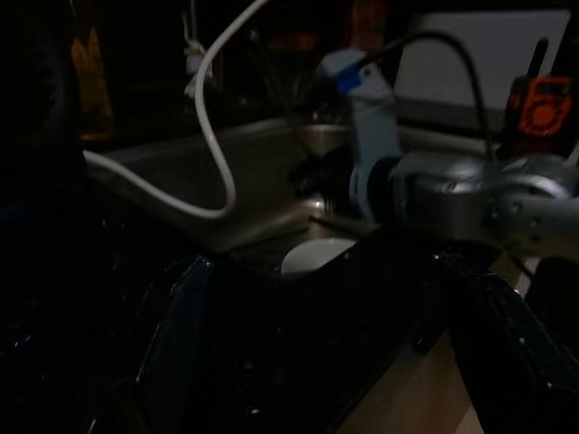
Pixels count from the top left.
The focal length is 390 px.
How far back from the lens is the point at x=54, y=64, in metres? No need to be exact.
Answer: 0.33 metres
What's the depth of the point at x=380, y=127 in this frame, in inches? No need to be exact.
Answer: 12 inches
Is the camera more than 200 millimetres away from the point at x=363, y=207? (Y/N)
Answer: Y
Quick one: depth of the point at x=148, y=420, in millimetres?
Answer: 67 millimetres
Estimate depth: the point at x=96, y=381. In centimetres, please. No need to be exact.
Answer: 6 centimetres
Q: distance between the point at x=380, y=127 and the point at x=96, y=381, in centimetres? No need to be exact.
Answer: 28 centimetres
